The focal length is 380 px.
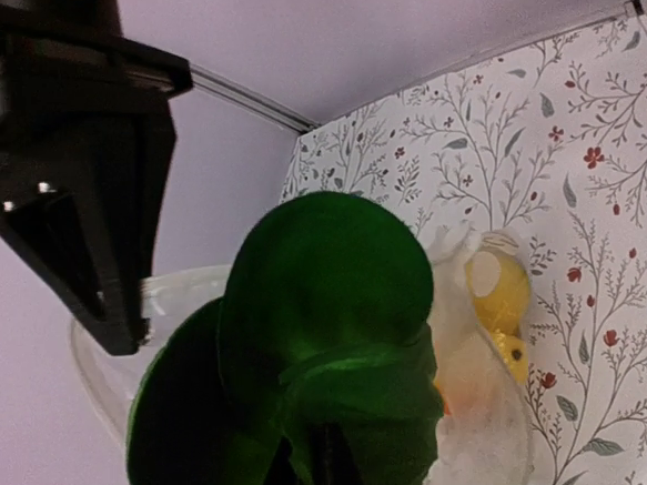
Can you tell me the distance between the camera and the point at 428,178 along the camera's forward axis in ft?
1.33

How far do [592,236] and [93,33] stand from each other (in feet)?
1.03

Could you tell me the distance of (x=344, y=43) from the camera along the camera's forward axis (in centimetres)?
51.1

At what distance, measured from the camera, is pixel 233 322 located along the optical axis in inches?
3.51

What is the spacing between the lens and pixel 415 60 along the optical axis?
0.50m

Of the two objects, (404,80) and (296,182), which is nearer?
(404,80)

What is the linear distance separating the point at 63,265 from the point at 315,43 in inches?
20.74

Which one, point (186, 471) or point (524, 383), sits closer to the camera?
point (186, 471)

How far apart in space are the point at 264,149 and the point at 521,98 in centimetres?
51.8

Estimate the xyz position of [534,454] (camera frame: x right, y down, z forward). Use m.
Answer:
(0.156, 0.155, 0.219)

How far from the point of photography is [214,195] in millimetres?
676

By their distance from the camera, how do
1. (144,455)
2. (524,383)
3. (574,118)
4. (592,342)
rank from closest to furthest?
(144,455)
(592,342)
(524,383)
(574,118)

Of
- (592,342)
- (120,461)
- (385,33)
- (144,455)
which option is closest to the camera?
(144,455)

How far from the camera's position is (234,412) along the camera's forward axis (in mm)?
90

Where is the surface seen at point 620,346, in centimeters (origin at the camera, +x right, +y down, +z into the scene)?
(20.3, 7.0, 19.7)

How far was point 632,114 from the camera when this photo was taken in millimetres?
224

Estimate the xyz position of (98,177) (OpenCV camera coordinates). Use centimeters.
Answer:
(-5.8, -1.7, 8.5)

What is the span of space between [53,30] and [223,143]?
2.139 ft

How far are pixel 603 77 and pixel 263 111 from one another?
608mm

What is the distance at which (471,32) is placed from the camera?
0.41m

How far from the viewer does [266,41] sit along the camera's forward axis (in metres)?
0.54

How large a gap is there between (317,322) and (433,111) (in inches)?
15.86

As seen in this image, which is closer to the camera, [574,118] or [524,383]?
[524,383]
